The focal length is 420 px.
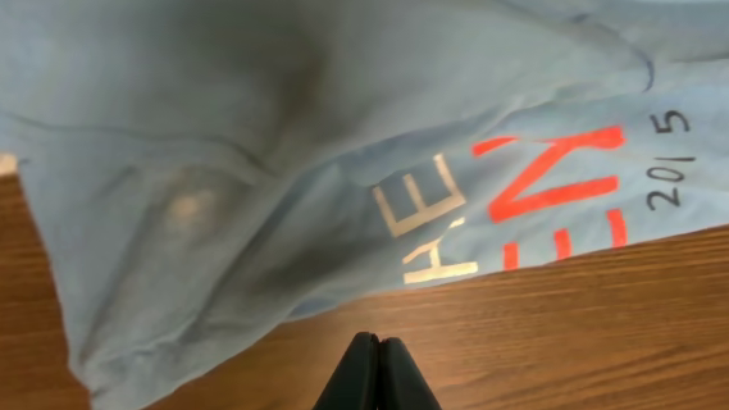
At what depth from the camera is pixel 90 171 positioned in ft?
0.531

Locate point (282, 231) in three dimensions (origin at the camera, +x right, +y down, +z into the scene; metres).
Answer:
(-0.034, 0.011, 0.174)

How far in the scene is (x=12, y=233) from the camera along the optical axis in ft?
0.576

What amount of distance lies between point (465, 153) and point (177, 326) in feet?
0.480

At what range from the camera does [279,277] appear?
177 mm

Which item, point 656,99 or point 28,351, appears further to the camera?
point 28,351

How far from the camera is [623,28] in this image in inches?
5.75

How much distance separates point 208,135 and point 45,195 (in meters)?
0.068

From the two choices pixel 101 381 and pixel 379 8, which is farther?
pixel 101 381

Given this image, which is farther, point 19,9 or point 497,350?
point 497,350

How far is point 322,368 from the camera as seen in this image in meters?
0.216

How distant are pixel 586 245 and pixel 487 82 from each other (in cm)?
8.4

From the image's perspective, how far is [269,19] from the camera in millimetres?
143

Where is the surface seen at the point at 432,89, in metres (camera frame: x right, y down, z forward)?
(0.025, -0.043, 0.154)

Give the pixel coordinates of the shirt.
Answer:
[290,141]

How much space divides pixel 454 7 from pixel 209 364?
0.602ft

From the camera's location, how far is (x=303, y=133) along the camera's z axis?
0.160 meters

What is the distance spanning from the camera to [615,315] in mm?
209
